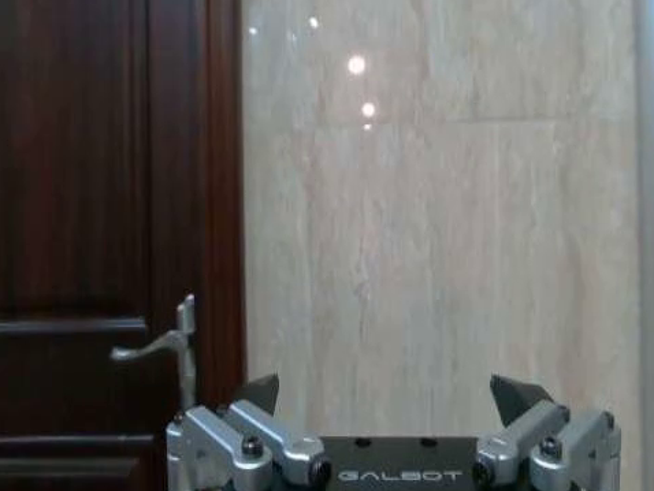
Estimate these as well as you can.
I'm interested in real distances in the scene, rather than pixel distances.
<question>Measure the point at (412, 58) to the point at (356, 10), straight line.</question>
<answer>78 millimetres</answer>
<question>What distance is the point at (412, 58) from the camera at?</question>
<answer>504 millimetres</answer>
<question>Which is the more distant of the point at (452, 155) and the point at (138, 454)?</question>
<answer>The point at (138, 454)</answer>
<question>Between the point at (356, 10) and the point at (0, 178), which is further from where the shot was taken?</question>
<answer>The point at (0, 178)</answer>
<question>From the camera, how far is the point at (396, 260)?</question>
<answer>504 millimetres</answer>
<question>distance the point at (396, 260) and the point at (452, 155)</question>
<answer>110 millimetres</answer>
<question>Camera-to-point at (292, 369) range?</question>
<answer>522 millimetres</answer>
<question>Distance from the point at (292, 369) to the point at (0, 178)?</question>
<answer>504 millimetres</answer>
